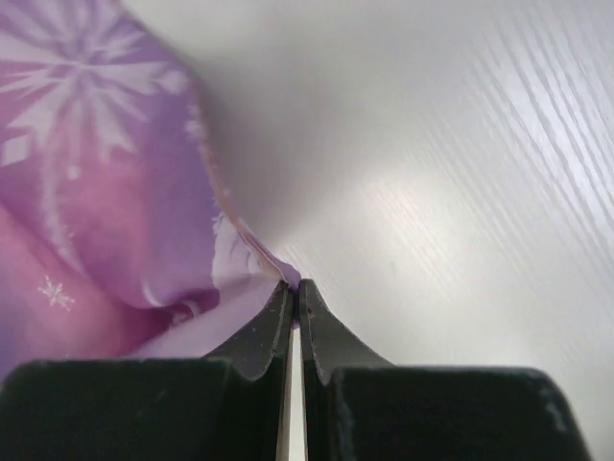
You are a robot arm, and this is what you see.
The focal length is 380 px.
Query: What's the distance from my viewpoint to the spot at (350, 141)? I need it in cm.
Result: About 23.7 cm.
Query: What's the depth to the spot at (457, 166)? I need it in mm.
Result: It's 225 mm away.
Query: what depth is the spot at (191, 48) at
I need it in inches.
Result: That's 9.6 in.
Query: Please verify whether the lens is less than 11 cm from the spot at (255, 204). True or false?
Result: False
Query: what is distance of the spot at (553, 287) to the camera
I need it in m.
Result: It's roughly 0.236 m from the lens.
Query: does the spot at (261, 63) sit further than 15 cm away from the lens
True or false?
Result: True
